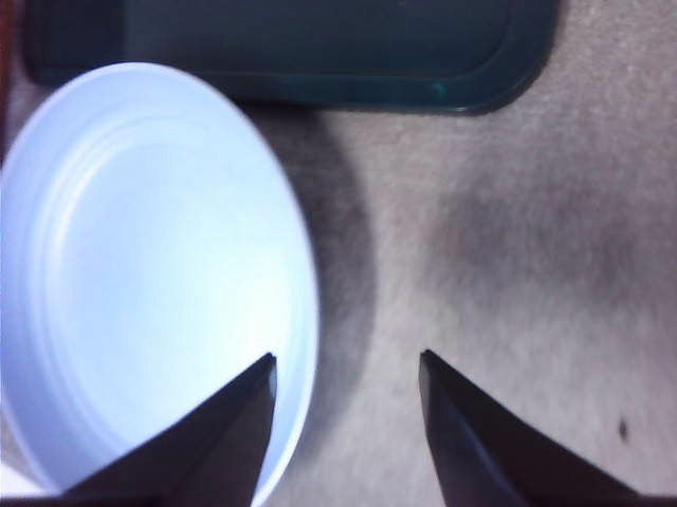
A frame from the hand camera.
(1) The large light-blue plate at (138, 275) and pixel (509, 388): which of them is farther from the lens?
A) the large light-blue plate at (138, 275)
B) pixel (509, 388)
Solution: A
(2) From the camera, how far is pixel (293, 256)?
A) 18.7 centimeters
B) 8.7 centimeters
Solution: A
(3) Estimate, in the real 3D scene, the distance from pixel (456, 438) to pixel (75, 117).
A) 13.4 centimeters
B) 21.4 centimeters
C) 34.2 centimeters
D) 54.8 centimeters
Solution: B
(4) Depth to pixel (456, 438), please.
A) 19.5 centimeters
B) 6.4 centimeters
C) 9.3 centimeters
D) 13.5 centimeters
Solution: C
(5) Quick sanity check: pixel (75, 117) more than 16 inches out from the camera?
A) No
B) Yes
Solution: A
